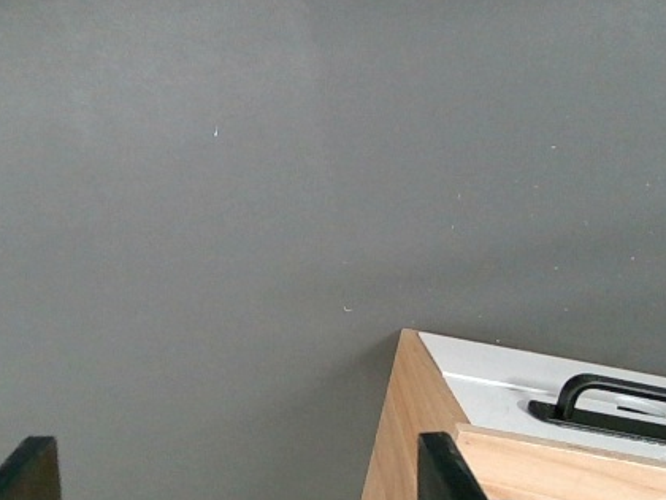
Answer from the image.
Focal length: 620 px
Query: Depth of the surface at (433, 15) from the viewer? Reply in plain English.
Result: Somewhere near 55.0cm.
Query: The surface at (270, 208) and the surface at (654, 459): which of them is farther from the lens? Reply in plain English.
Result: Farther: the surface at (270, 208)
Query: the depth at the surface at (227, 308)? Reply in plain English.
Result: Looks like 58.5cm.
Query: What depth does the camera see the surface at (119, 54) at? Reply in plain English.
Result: Roughly 53.8cm.
